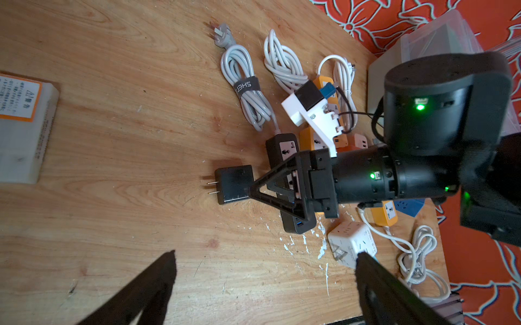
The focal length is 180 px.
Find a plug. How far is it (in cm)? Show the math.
Pixel: (234, 178)
Edge pixels: (228, 167), (233, 201)
Size in the image = √((233 − 228)² + (201 − 167)²) = 34 px
True size ≈ 4.6 cm
Depth = focal length × true size ÷ size in the image = 180 × 4.6 ÷ 34 = 24.4 cm
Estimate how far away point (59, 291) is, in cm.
17.5
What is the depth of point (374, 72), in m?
0.540
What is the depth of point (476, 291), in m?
0.550
